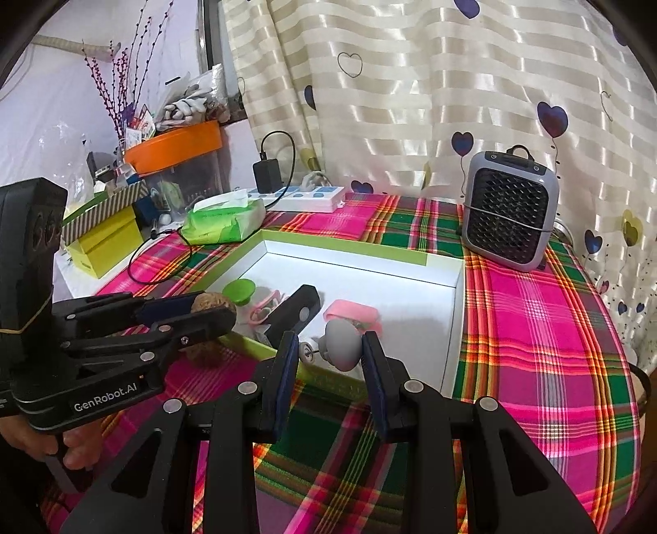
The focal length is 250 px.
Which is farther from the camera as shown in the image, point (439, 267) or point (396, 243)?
point (396, 243)

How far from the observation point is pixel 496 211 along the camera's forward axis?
236mm

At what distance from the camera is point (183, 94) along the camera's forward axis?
1.343 feet

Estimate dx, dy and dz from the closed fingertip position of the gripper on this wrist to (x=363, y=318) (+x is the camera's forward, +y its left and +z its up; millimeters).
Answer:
(62, -26, 3)

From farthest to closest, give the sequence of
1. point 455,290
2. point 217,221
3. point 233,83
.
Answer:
point 233,83 → point 217,221 → point 455,290

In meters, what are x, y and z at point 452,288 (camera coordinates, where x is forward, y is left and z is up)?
(0.237, -0.128, -0.013)

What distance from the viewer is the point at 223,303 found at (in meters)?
0.153

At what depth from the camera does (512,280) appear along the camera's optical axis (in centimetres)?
24.0

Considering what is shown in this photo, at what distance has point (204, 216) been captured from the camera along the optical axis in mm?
391

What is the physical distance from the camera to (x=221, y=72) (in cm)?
44.1

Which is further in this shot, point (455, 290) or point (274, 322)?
point (455, 290)

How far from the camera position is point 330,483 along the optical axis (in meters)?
0.113

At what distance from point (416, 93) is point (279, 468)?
1.708 ft

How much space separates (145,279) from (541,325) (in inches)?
20.49

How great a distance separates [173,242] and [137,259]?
0.084m

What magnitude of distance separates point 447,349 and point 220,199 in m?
0.381

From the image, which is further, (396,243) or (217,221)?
(217,221)

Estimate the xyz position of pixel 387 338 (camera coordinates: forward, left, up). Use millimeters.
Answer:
(201, -50, -52)

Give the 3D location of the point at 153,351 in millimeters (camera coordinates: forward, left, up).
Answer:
(97, 84, -36)

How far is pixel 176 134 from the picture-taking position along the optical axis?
407 millimetres

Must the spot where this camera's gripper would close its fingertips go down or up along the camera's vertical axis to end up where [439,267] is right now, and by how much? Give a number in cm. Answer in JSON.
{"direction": "up", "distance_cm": 4.4}

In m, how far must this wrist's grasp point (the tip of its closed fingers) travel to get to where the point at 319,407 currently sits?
0.063

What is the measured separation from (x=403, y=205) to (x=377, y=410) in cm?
42.0

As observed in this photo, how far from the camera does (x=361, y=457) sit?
12.6cm

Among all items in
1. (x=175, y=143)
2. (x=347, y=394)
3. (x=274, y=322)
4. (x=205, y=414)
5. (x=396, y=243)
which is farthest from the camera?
(x=175, y=143)

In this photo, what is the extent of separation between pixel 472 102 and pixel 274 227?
39.6 centimetres

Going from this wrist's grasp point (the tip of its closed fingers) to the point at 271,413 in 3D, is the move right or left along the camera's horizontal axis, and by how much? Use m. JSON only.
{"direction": "left", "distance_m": 0.019}
